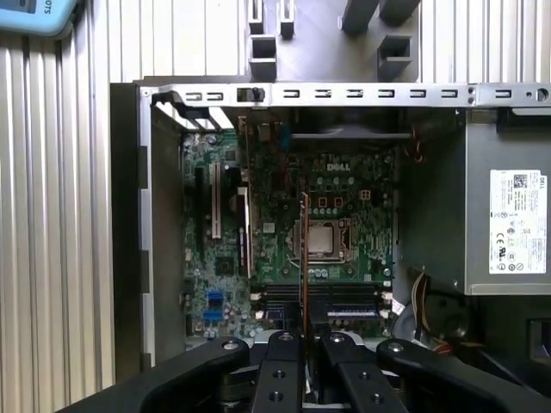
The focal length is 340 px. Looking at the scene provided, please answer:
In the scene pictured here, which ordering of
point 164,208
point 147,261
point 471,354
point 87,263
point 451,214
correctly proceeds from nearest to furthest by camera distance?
point 147,261 < point 451,214 < point 164,208 < point 471,354 < point 87,263

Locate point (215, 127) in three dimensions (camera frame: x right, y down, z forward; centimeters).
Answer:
(-6.8, -9.3, 38.2)

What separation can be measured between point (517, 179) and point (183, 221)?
12.80 inches

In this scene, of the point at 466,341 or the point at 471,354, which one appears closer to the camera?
the point at 471,354

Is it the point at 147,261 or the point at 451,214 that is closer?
the point at 147,261

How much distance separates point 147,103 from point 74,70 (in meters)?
0.24

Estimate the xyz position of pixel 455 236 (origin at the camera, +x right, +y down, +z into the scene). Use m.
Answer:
(0.142, 0.021, 0.268)

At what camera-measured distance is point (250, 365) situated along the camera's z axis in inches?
4.56

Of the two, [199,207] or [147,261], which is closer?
[147,261]

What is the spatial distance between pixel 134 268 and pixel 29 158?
11.05 inches

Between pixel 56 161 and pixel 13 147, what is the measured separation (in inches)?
2.24

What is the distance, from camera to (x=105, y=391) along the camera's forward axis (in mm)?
84

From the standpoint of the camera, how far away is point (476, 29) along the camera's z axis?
1.318ft

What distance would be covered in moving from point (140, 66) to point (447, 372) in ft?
1.43

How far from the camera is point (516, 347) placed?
333mm

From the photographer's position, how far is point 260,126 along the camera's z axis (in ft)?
1.21

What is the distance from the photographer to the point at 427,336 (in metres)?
0.40

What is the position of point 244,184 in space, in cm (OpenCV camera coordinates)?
(-3.3, -2.7, 35.6)

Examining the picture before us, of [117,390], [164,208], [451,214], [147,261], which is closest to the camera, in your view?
[117,390]

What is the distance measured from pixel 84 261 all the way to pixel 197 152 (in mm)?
195

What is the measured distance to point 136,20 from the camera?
0.41 m

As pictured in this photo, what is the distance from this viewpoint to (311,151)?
339mm

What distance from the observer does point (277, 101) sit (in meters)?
0.24
